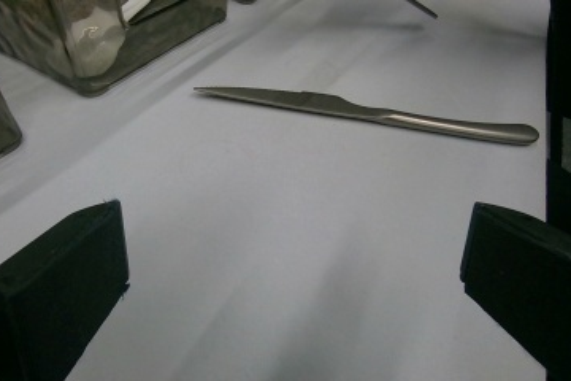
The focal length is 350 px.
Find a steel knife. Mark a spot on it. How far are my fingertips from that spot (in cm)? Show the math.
Where the fingertips would meet: at (292, 213), depth ≈ 11.4 cm
Steel knife: at (371, 116), depth ≈ 22.6 cm
Forward = object depth − fingertip depth = 22.6 − 11.4 = 11.2 cm
Right of the fingertips ≈ 6.2 cm
Down from the fingertips ≈ -5.6 cm
Straight-line distance = √(forward² + right² + down²) = √(11.2² + 6.2² + (-5.6)²) = 14.0 cm
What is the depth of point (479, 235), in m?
0.08
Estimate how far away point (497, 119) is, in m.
0.25
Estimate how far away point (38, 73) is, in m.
0.22
